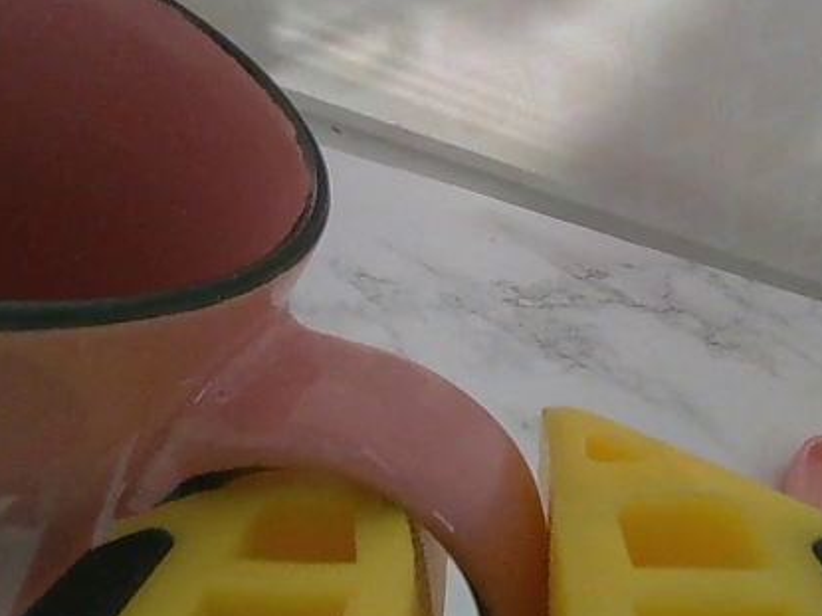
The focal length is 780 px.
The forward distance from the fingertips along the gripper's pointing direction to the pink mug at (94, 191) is 1.2 in.
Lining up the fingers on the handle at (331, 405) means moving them 0.6 in to the left and 0.9 in up.
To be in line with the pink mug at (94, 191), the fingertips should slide 2.3 in to the left.
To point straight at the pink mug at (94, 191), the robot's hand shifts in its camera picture up.
